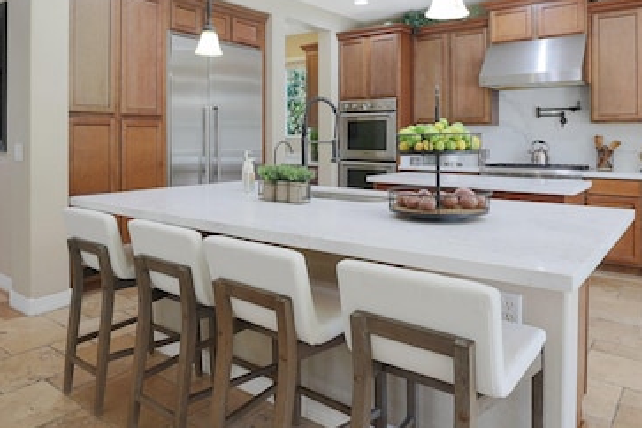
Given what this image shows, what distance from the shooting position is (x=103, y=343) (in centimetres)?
224

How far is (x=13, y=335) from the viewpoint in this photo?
3.10 m

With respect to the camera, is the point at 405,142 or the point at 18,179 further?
the point at 18,179

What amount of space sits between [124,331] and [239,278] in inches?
74.6

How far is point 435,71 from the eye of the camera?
5.75m

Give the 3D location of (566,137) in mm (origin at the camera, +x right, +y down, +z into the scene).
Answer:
(2445, -796, 5333)

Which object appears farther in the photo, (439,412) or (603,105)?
(603,105)

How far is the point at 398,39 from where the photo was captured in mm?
5701

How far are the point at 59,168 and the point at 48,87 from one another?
56cm

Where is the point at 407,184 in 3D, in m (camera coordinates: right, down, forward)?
(0.65, -0.24, 4.00)

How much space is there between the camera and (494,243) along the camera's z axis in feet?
5.28

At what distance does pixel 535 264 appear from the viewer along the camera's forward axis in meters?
1.36

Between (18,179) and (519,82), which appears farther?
(519,82)

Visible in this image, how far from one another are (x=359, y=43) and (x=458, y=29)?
3.65 ft

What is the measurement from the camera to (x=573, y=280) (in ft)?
4.18

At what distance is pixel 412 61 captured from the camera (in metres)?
5.90

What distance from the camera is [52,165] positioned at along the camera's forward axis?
3370 mm

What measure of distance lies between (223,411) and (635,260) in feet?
13.7

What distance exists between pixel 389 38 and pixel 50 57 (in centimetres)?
373

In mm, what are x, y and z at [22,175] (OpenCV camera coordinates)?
(-2047, -261, 3360)

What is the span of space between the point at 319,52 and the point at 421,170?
209 centimetres

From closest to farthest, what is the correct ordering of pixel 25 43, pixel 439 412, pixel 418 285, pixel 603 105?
1. pixel 418 285
2. pixel 439 412
3. pixel 25 43
4. pixel 603 105

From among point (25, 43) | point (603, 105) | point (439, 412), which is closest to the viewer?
point (439, 412)
